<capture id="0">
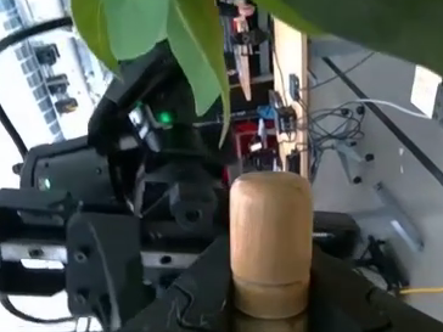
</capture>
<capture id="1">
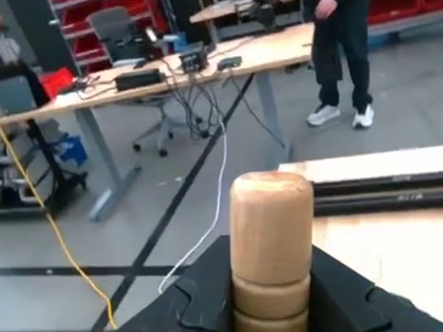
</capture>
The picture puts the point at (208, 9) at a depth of 446.2 centimeters.
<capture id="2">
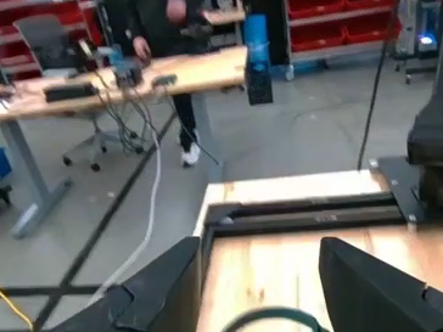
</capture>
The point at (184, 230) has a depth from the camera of 219.0 centimeters.
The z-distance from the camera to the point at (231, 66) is 206.1 centimeters.
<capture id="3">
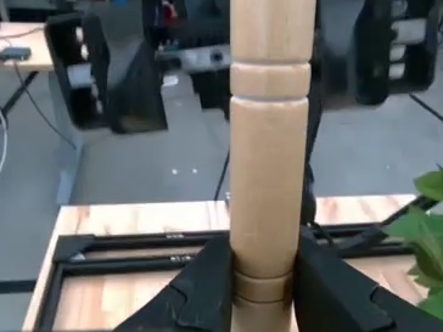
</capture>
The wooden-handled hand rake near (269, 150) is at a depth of 8.3 centimeters.
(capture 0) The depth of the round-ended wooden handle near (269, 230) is 7.4 centimeters.
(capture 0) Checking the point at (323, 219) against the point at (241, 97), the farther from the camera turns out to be the point at (241, 97).
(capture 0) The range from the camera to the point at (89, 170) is 25.1 centimeters.
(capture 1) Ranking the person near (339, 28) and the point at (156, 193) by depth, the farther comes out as the point at (156, 193).
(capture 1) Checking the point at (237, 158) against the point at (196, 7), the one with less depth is the point at (237, 158).
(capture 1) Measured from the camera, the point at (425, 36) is 414.7 centimeters away.
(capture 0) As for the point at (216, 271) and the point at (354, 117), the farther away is the point at (354, 117).
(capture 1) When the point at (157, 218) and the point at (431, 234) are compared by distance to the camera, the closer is the point at (431, 234).
